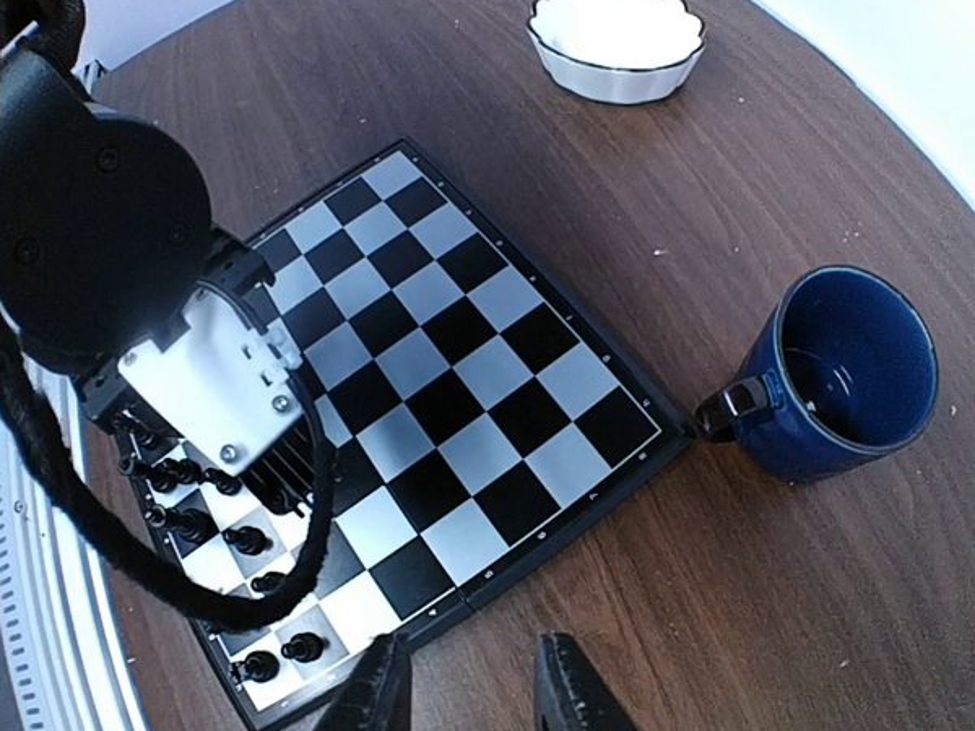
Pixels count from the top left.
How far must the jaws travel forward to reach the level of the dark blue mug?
17.5 centimeters.
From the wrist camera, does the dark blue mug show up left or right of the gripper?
Right.
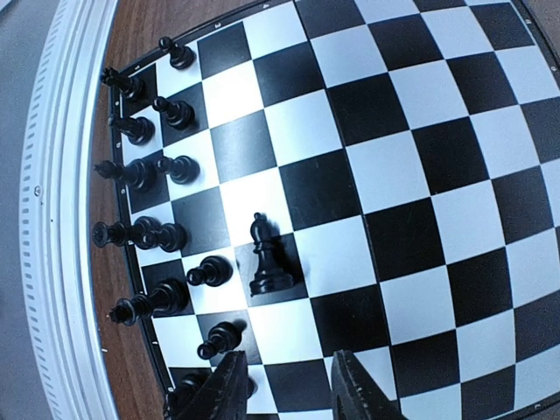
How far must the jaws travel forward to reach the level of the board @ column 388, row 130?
6.9 centimeters.
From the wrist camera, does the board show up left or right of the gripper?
Right.
